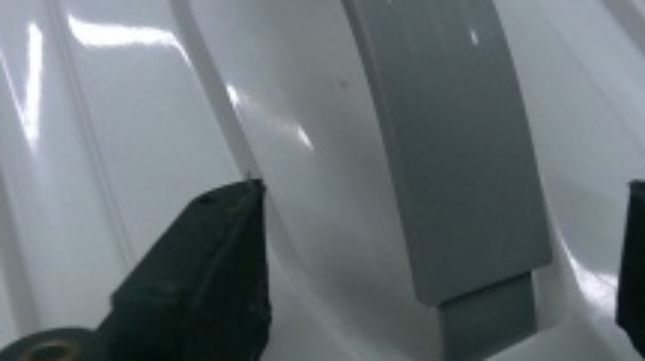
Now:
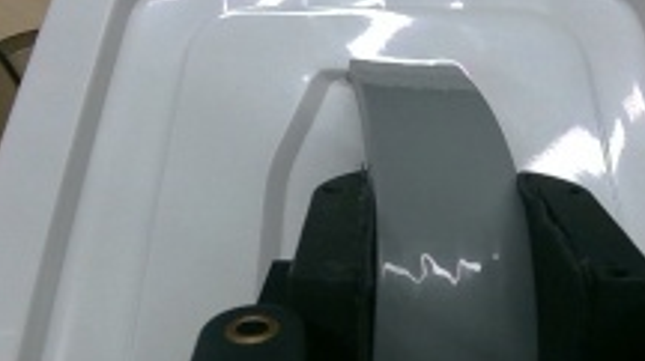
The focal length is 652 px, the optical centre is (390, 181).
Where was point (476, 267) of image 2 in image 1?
out of view
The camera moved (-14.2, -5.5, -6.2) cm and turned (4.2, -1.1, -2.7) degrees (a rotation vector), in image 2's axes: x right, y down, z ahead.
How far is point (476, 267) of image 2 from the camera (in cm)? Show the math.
Same point in image 1: out of view, so can't triangulate
Estimated depth ≈ 9.6 cm
